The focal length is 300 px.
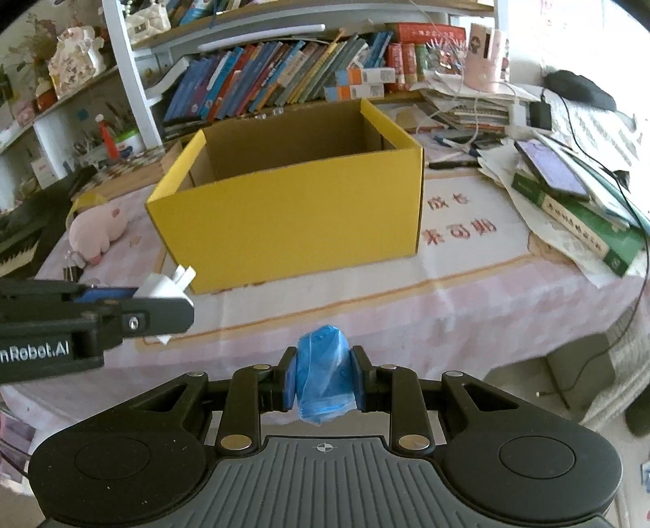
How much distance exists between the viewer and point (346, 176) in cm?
23.2

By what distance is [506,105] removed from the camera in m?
0.489

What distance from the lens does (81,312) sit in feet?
0.247

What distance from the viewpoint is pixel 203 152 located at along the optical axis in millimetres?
369

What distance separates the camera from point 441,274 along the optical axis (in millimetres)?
286

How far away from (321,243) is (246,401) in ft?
0.712

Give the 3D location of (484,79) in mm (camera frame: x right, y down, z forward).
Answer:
(351, -450, 500)

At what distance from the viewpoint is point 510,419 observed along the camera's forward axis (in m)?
0.058

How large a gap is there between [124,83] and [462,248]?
2.591 ft

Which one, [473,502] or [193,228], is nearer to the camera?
[473,502]

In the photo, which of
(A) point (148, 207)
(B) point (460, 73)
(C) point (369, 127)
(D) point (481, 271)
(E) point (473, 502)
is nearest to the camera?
(E) point (473, 502)

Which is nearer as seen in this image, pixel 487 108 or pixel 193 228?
pixel 193 228

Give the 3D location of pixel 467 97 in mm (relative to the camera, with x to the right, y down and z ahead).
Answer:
(298, -387, 506)

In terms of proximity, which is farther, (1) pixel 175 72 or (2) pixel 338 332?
(1) pixel 175 72

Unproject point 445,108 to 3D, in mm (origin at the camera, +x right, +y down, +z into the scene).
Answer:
(248, -361, 527)

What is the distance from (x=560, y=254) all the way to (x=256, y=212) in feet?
1.111

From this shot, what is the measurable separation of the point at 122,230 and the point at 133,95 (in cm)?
40.4

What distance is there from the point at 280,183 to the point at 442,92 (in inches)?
21.39

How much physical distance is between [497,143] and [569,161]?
0.168 metres

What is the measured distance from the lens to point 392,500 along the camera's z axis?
40mm

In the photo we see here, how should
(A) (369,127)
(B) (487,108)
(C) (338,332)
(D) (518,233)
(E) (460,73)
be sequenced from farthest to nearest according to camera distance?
1. (E) (460,73)
2. (B) (487,108)
3. (A) (369,127)
4. (D) (518,233)
5. (C) (338,332)

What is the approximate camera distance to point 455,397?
0.242ft

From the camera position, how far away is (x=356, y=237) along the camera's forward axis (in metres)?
0.280
